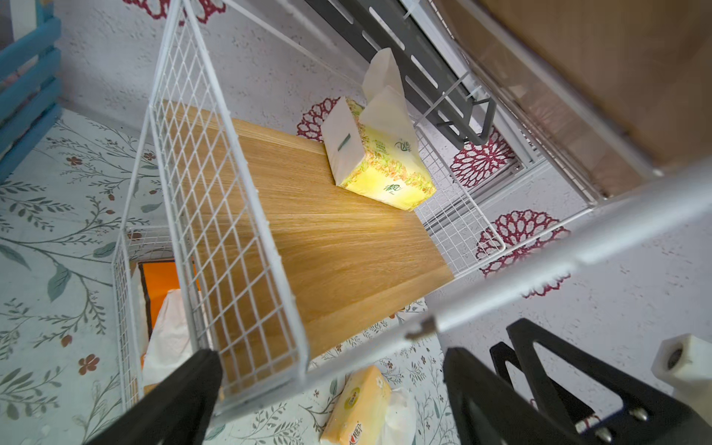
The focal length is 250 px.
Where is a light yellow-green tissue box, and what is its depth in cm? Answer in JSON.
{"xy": [376, 164], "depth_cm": 23.4}
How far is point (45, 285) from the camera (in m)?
0.265
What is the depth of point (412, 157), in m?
0.273
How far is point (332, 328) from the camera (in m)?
0.158
